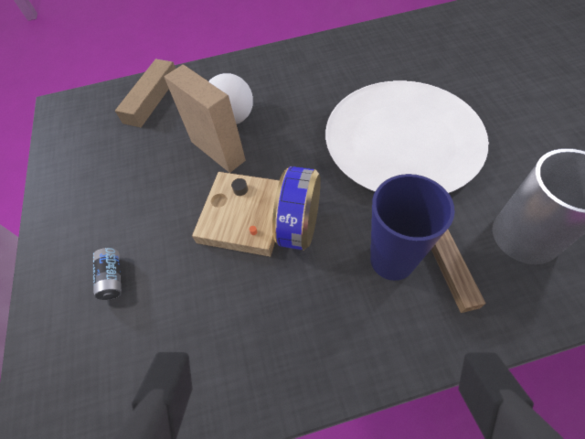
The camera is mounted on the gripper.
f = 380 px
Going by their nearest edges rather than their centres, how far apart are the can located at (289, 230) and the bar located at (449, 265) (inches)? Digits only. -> 4.5
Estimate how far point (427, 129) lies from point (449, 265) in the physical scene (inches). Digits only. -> 8.0
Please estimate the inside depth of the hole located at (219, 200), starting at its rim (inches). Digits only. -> 0.3
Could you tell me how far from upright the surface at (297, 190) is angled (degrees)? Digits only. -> 81
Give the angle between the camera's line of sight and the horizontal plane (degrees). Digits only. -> 58
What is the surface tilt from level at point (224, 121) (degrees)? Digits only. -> 90
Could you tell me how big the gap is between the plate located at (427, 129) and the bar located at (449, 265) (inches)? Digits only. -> 0.8
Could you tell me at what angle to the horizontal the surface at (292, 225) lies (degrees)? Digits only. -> 56
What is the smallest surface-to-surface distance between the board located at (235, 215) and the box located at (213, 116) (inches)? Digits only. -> 0.5
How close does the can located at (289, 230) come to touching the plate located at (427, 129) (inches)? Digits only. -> 1.8
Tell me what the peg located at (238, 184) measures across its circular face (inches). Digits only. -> 0.7
